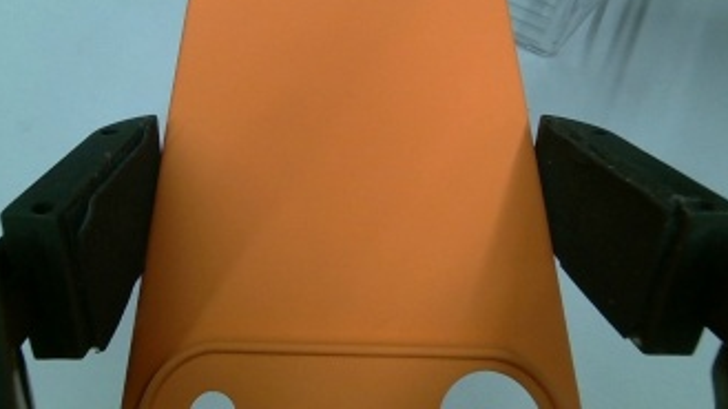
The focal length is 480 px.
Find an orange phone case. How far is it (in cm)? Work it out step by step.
Pixel: (350, 153)
Opposite edges: (164, 156), (534, 156)
Size in pixels = 534 − 164 = 370 px
Actual size ≈ 6.8 cm
Distance from the camera = focal length × actual size ÷ size in pixels = 480 × 6.8 ÷ 370 = 8.8 cm
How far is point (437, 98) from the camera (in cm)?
9.3
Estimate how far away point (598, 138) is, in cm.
8.4
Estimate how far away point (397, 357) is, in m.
0.074
